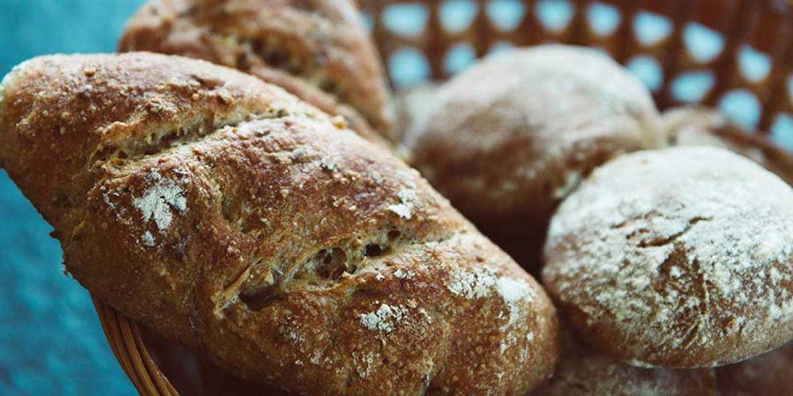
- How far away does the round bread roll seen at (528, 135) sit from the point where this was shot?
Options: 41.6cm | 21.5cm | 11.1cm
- 41.6cm
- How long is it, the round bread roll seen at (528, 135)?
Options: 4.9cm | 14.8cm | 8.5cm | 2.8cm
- 8.5cm
